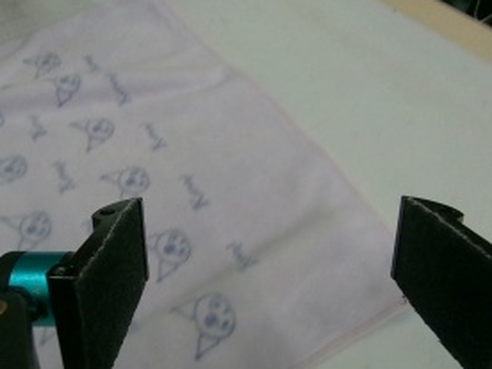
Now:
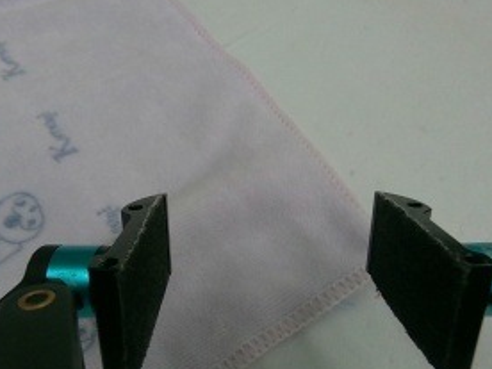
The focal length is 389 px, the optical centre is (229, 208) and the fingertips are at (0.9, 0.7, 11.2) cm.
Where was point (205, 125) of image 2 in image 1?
[297, 189]
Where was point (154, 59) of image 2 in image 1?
[257, 140]
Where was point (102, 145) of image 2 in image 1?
[226, 200]
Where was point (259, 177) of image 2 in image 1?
[338, 227]
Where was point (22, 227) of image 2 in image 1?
[175, 253]
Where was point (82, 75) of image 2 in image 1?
[208, 149]
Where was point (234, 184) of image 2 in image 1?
[321, 231]
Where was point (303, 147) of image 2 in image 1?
[367, 207]
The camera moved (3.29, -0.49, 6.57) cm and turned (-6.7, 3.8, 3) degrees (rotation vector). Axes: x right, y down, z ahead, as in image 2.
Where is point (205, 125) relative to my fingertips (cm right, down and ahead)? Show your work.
Same point in image 1: (297, 189)
Lens distortion: small
With the camera's turn undone = (297, 189) rotated by (6.7, -3.8, -3) degrees = (269, 140)
Parallax in x = 269 - 205 = 64 px
Pixels from centre = 269 - 229 = 40 px
Depth = (focal length * move right - pixels from centre * move ahead) / parallax = (389 * 3.29 - 40 * 6.57) / 64 = (1279.81 - 262.8) / 64 = 1017.01 / 64 = 15.9 cm
Right of the camera = (x - centre x) * depth / focal length = (205 - 229) * 15.9 / 389 = -1.0 cm
Down from the camera = (y - centre y) * depth / focal length = (125 - 208) * 15.9 / 389 = -3.4 cm
Offset = (right, down, depth) - fingertips = (-1.0, -3.4, 15.9) - (0.9, 0.7, 11.2) = (-1.9, -4.1, 4.7) cm
Between the fingers? no
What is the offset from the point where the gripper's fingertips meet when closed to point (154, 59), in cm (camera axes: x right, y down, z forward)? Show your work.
Same point in image 1: (257, 140)
Lens distortion: small
With the camera's turn undone = (257, 140) rotated by (6.7, -3.8, -3) degrees = (227, 91)
Parallax in x = 227 - 154 = 73 px
Pixels from centre = 227 - 229 = -2 px
Depth = (focal length * move right - pixels from centre * move ahead) / parallax = (389 * 3.29 - (-2) * 6.57) / 73 = (1279.81 - (-13.14)) / 73 = 1292.95 / 73 = 17.7 cm
Right of the camera = (x - centre x) * depth / focal length = (154 - 229) * 17.7 / 389 = -3.4 cm
Down from the camera = (y - centre y) * depth / focal length = (59 - 208) * 17.7 / 389 = -6.8 cm
Offset = (right, down, depth) - fingertips = (-3.4, -6.8, 17.7) - (0.9, 0.7, 11.2) = (-4.3, -7.5, 6.5) cm
Between the fingers? no
